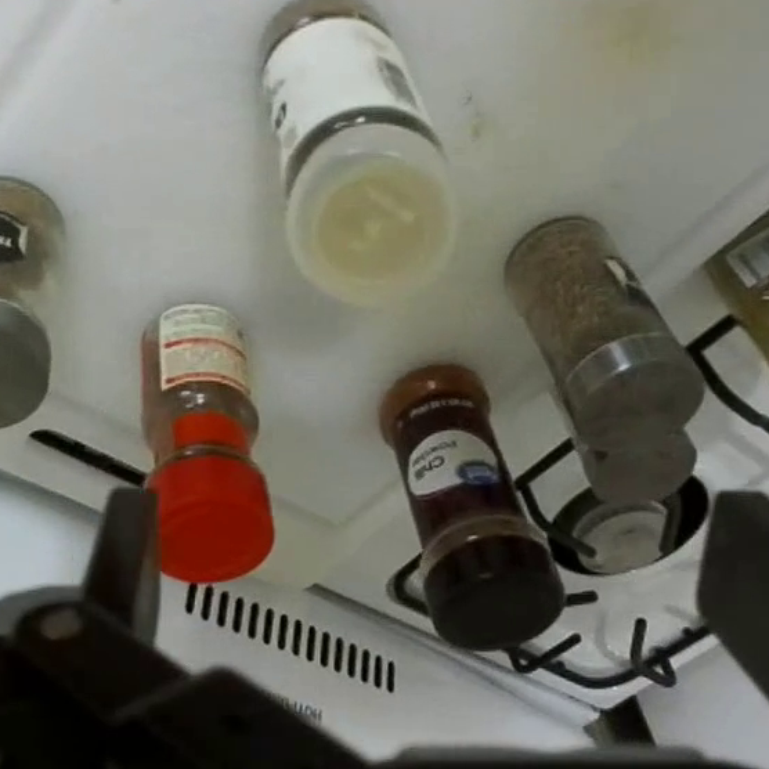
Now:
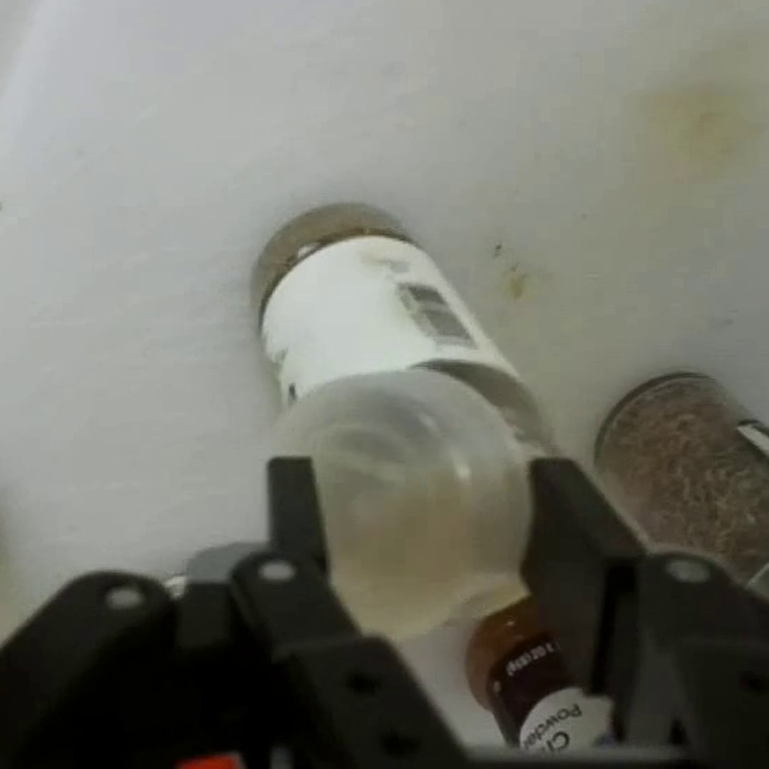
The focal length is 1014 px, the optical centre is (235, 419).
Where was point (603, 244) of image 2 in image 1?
[544, 109]
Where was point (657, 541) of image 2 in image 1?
[533, 331]
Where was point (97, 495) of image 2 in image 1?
[140, 231]
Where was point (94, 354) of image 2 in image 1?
[162, 123]
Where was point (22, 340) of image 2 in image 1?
[111, 103]
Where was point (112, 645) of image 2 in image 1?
on the gripper
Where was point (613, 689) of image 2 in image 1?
on the gripper
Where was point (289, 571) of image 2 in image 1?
on the gripper
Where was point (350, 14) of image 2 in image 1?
out of view
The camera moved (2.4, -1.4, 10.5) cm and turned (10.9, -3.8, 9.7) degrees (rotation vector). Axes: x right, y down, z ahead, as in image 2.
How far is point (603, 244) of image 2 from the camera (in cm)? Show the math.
Match in image 1: (544, 109)
Lens distortion: small
With the camera's turn undone = (544, 109) rotated by (-10.9, 3.8, -9.7) degrees = (564, 254)
Shift in x = 564 − 603 = -39 px
Pixels from centre = 564 − 235 = 329 px
Depth = (focal length × move right − pixels from centre × move ahead) / shift = (1014 × 2.4 − 329 × 10.5) / (-39) = (2433.6 − 3454.5) / (-39) = -1020.9 / (-39) = 26.2 cm
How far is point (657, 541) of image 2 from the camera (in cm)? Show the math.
Match in image 1: (533, 331)
Lens distortion: small
With the camera's turn undone = (533, 331) rotated by (-10.9, 3.8, -9.7) degrees = (603, 468)
Shift in y = 468 − 541 = -73 px
Pixels from centre = 468 − 419 = 49 px
Depth = (focal length × move down − pixels from centre × move ahead) / shift = (1014 × (-1.4) − 49 × 10.5) / (-73) = (-1419.6 − 514.5) / (-73) = -1934.1 / (-73) = 26.5 cm
